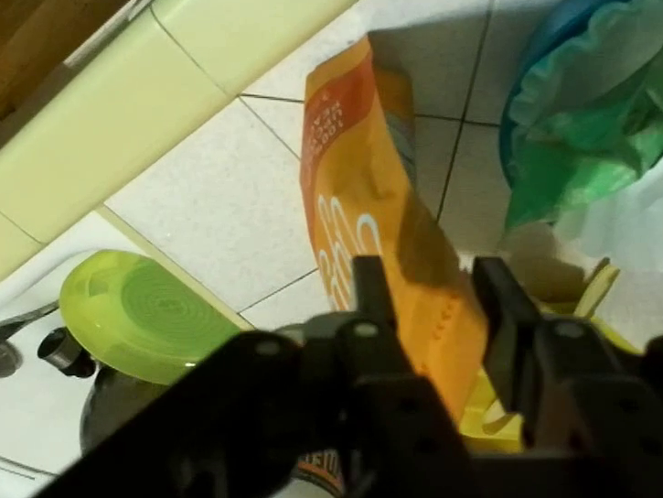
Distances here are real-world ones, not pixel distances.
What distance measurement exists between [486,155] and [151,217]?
183 millimetres

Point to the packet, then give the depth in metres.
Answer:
[385, 193], 0.207 metres

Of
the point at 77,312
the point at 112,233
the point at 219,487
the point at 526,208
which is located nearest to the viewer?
the point at 219,487

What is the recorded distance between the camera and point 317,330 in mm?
131

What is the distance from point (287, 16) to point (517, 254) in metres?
0.176

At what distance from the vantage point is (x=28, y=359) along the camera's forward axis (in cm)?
74.0

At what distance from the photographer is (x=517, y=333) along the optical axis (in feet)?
0.466

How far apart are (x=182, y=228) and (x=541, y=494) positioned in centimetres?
31.0

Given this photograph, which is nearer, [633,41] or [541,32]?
[633,41]

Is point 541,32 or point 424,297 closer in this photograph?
point 424,297

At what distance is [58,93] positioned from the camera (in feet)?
1.054

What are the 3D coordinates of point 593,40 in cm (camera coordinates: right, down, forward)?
(9.1, -7.2, 23.6)

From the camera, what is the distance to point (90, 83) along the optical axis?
1.026 ft

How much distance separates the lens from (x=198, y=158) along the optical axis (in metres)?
0.343

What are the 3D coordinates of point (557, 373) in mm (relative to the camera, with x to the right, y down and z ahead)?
(39, 21, 119)

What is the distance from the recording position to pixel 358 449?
3.98 inches

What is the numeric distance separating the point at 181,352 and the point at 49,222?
275 millimetres

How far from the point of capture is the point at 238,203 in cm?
36.1
